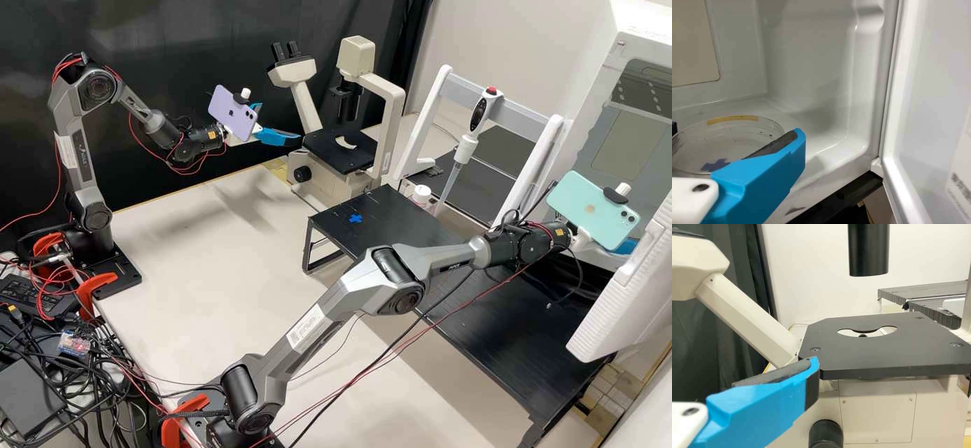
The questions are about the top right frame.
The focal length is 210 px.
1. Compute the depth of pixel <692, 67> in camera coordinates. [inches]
It's 12 in away.
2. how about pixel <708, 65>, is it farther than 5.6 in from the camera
Yes.
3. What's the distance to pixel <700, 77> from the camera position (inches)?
Somewhere near 13 in.
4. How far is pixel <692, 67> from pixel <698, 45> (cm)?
Close to 3 cm.
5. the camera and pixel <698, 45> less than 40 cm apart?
Yes.
